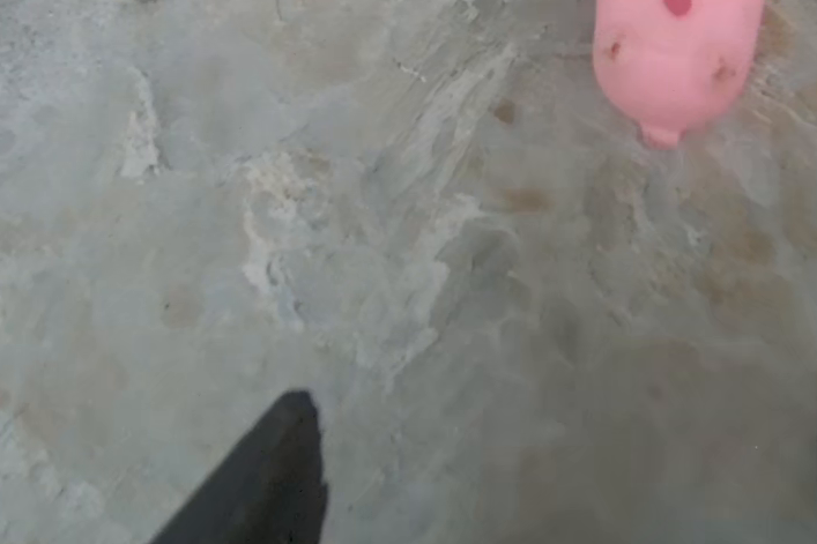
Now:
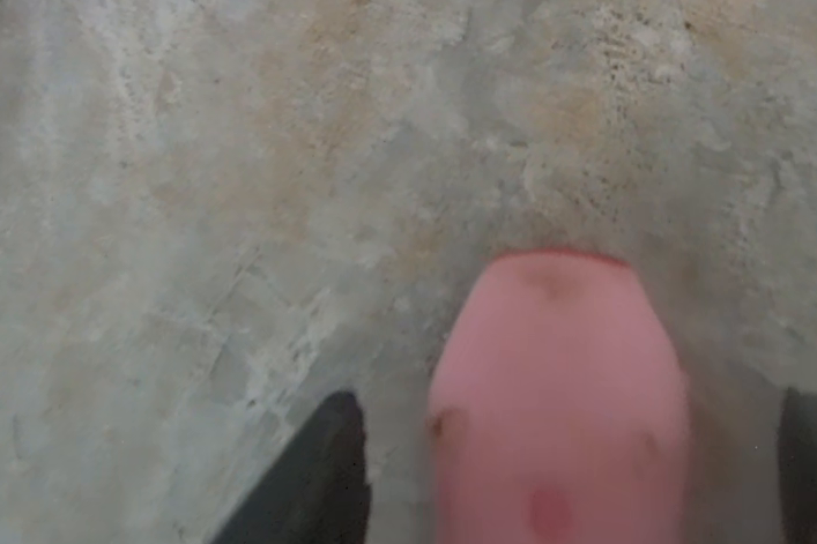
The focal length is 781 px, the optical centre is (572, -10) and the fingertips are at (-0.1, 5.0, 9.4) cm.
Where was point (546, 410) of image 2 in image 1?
out of view
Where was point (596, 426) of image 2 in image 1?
out of view
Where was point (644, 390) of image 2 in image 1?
out of view
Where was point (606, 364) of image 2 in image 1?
out of view
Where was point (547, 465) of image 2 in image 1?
out of view
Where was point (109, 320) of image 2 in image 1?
out of view
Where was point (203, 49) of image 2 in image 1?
out of view
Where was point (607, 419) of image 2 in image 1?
out of view
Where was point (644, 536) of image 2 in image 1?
[739, 15]
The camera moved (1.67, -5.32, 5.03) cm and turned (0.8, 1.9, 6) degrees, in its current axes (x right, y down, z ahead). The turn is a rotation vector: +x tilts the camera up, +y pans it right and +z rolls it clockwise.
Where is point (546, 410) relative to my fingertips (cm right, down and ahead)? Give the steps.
Match in image 1: out of view, so can't triangulate
Estimated depth ≈ 9.1 cm
Right of the camera ≈ -0.3 cm
Down from the camera ≈ 4.6 cm
Offset = (right, down, depth) − fingertips = (-0.3, 4.6, 9.1) − (-0.1, 5.0, 9.4) = (-0.2, -0.4, -0.3) cm
Is that point where the fingertips would close? yes
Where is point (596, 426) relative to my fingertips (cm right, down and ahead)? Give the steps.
Match in image 1: out of view, so can't triangulate
Estimated depth ≈ 9.0 cm
Right of the camera ≈ 0.3 cm
Down from the camera ≈ 4.7 cm
Offset = (right, down, depth) − fingertips = (0.3, 4.7, 9.0) − (-0.1, 5.0, 9.4) = (0.4, -0.3, -0.4) cm
Is that point where the fingertips would close? yes
